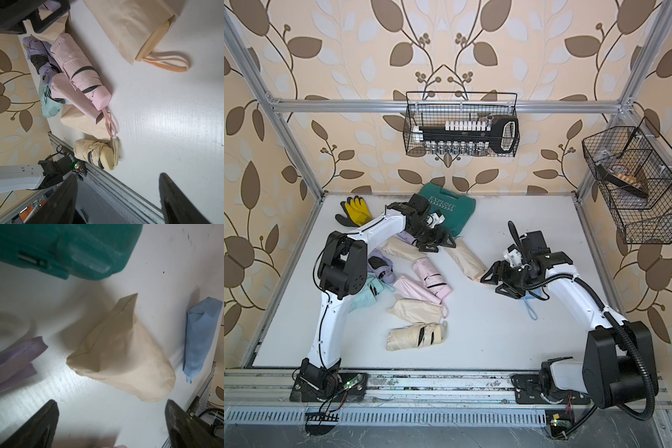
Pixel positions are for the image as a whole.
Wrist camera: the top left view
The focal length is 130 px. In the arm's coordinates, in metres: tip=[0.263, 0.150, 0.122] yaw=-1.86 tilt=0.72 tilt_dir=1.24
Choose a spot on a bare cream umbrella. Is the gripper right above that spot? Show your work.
Bare cream umbrella: at (95, 153)
Spot straight below the gripper: (174, 119)
Offset right in the picture ≈ -0.144 m
Offset up in the picture ≈ -0.125 m
Picture right, in the arm's axes = (cos(yaw), sin(yaw)) = (cos(-1.86), sin(-1.86)) = (-0.285, -0.958)
Picture up, in the arm's axes = (-sin(yaw), cos(yaw)) = (0.958, -0.285)
Move = offset right × picture right + offset up × picture up = -0.144 × (-0.285, -0.958) + (-0.125) × (0.958, -0.285) = (-0.079, 0.174) m
Goal = tip + move = (0.263, 0.150) + (-0.079, 0.174) = (0.184, 0.324) m
Distance to move = √((-0.079)² + 0.174²) = 0.191 m
Lined up (within 0.02 m)? 0.191 ≥ 0.02, so no
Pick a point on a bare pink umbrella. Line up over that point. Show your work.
Bare pink umbrella: at (78, 71)
Spot straight below the gripper: (174, 119)
Offset right in the picture ≈ -0.172 m
Offset up in the picture ≈ 0.047 m
Picture right, in the arm's axes = (cos(yaw), sin(yaw)) = (cos(-1.86), sin(-1.86)) = (-0.285, -0.958)
Picture up, in the arm's axes = (-sin(yaw), cos(yaw)) = (0.958, -0.285)
Move = offset right × picture right + offset up × picture up = -0.172 × (-0.285, -0.958) + 0.047 × (0.958, -0.285) = (0.094, 0.151) m
Goal = tip + move = (0.263, 0.150) + (0.094, 0.151) = (0.357, 0.301) m
Distance to move = √(0.094² + 0.151²) = 0.178 m
Lined up before moving (within 0.02 m)? 0.178 ≥ 0.02, so no
